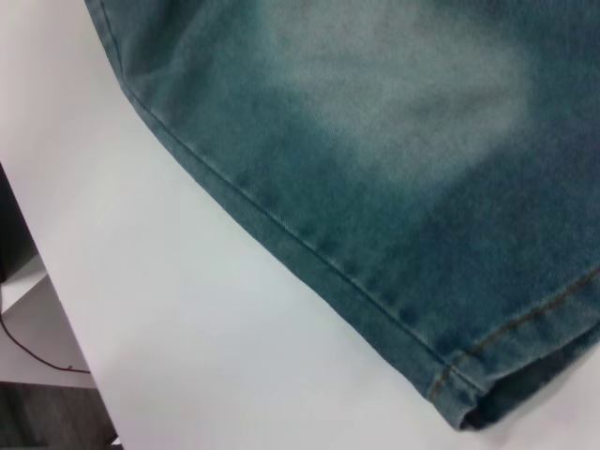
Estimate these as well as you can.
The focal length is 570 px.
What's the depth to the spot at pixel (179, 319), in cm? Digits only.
31.6
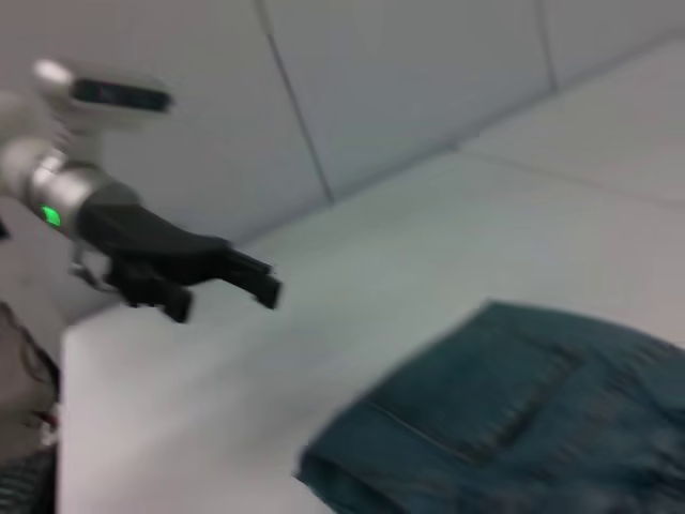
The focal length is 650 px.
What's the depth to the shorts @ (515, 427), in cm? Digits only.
43.1
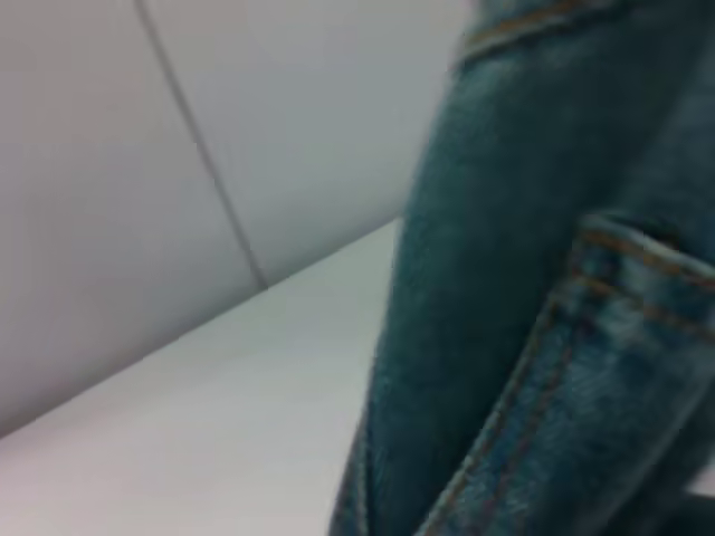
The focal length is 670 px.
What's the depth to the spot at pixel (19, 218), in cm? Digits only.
55.0
